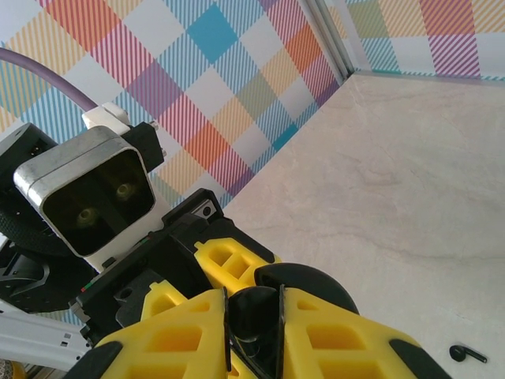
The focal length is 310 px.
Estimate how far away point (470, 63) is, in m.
0.574
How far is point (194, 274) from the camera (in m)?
0.168
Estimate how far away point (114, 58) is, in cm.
59.6
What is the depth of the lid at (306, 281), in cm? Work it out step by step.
True size ≈ 3.4 cm
Opposite edges: (258, 268), (349, 294)
Size in pixels = √((349 - 258)² + (294 - 268)²) = 95 px
Depth = focal length · true size / size in pixels = 310 · 3.4 / 95 = 11.1 cm
